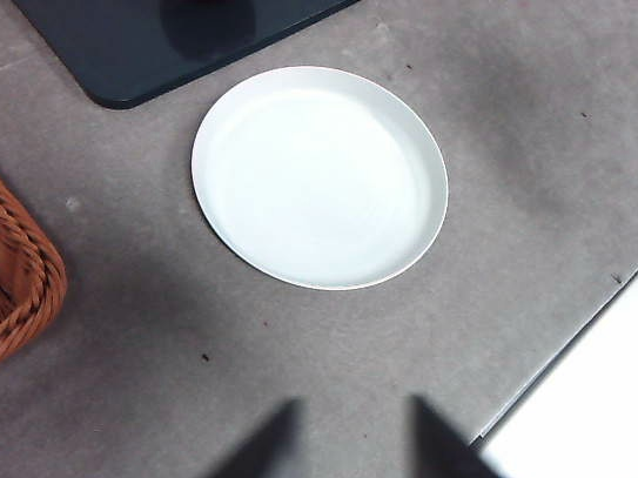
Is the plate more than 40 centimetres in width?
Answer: No.
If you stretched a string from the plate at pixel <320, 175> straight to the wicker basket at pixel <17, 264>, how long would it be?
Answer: 20.5 centimetres.
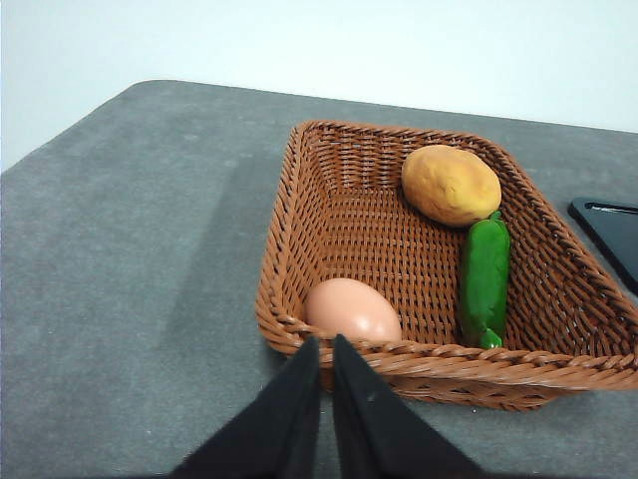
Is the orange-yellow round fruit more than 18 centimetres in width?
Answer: No.
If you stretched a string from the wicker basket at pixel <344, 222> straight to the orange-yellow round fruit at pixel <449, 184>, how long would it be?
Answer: 9.0 centimetres.
